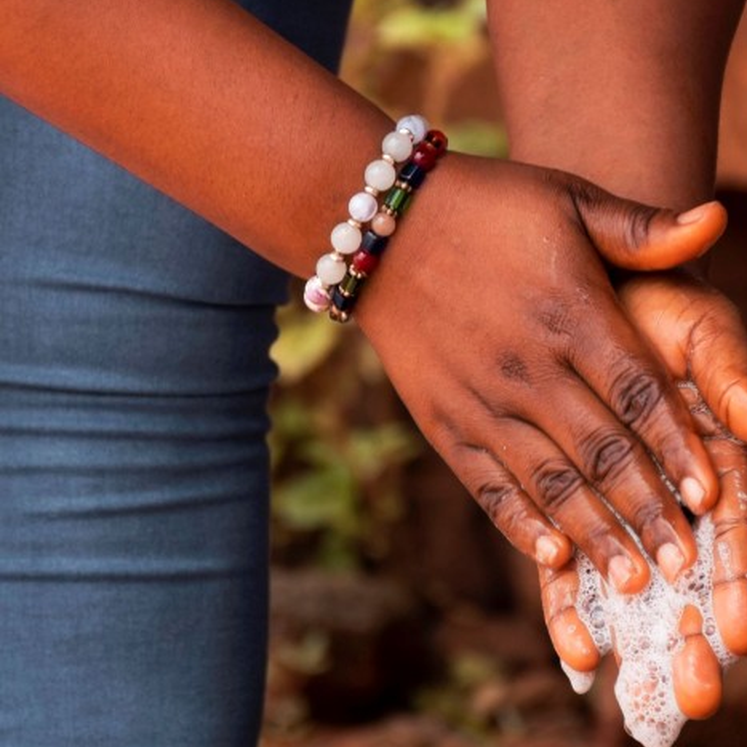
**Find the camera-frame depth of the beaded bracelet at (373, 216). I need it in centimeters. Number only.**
83.8

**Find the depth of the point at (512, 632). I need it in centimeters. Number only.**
210.0

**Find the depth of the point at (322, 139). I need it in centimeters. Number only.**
83.8

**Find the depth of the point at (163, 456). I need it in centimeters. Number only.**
97.8

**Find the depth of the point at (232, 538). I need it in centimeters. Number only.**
100.7

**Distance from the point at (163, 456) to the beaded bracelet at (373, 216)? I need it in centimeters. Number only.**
18.1

